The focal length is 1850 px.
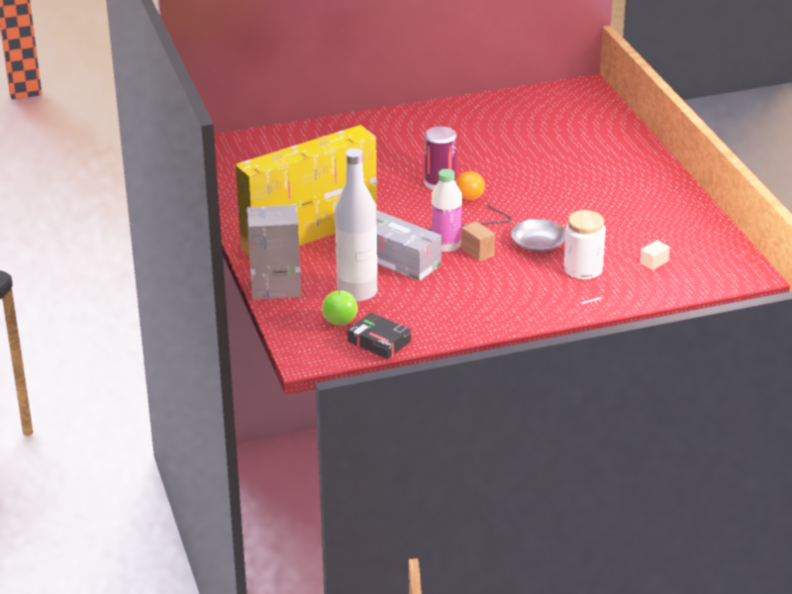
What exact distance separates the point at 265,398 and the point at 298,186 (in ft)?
3.33

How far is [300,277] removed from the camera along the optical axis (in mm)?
3512

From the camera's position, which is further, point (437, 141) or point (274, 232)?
point (437, 141)

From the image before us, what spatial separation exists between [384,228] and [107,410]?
1344mm

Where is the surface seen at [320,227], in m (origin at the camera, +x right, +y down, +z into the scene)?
(-0.151, -0.139, 3.695)

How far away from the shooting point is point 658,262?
3607 mm

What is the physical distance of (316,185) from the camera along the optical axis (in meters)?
3.64

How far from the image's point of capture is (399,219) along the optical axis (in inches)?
143.14

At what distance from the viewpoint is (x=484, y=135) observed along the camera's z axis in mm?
4060

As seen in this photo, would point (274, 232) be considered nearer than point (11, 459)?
Yes

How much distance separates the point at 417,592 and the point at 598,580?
0.76 m

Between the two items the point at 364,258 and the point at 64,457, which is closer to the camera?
the point at 364,258

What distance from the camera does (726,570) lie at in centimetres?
350.5

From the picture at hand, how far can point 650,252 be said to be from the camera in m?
3.59

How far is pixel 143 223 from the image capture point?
3.91m

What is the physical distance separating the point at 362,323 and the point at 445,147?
550 mm

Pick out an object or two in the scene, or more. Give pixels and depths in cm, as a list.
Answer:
- box (406, 247): 355.7 cm

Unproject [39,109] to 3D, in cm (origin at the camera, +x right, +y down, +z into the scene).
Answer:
(-115.8, -60.9, 601.6)
